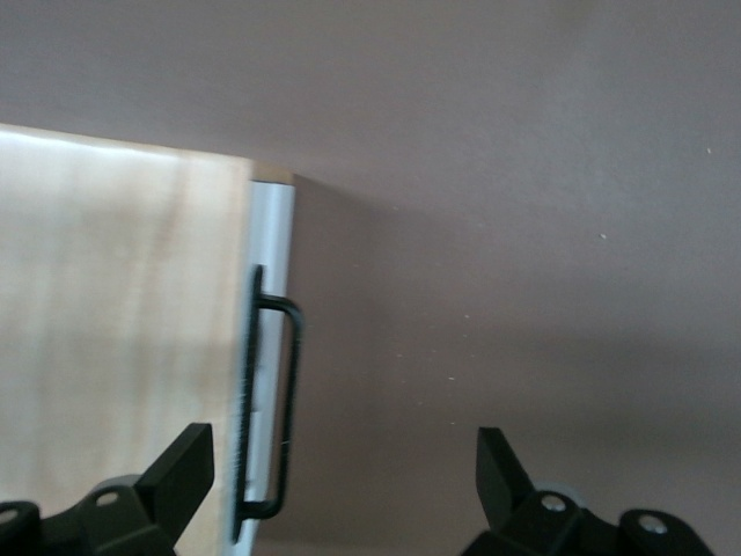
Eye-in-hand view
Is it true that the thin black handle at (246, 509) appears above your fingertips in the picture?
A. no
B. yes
A.
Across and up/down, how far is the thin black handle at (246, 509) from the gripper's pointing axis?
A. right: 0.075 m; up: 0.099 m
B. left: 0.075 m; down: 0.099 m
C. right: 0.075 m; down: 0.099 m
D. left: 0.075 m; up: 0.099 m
B.
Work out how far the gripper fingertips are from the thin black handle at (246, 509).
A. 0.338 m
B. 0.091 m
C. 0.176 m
C.
